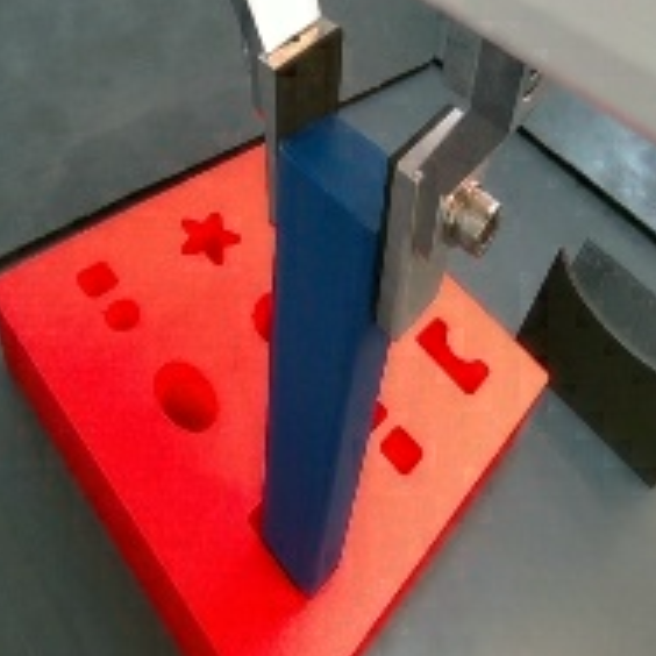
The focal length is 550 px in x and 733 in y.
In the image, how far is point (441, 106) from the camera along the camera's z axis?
23.58 inches

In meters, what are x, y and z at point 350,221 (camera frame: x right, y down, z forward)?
(0.005, -0.018, 0.122)

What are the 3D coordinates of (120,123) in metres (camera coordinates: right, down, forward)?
(-0.152, -0.112, 0.399)

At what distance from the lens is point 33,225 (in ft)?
1.184

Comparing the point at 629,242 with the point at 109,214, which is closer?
the point at 109,214

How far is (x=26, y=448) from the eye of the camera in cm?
29.0

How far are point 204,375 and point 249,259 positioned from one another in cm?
7.4

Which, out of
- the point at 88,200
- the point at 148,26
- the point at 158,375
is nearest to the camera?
the point at 158,375

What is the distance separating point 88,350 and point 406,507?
0.169m

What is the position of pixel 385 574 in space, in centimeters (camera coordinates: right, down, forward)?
(2.6, 8.3, 24.3)

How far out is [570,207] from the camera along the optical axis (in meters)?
0.544

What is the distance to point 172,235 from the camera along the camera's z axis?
329 mm

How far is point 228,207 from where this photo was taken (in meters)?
0.354

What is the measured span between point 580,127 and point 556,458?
32.1 centimetres

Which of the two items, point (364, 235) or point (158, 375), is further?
point (158, 375)

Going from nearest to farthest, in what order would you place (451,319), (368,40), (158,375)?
(158,375) → (451,319) → (368,40)

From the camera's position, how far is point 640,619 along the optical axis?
31.4cm

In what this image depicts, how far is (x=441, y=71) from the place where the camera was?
650 mm

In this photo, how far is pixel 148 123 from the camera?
0.413 metres

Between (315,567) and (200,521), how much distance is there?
0.200 ft

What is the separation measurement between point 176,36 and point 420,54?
0.984ft

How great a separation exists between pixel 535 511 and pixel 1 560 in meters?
0.300

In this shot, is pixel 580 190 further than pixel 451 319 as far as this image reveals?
Yes
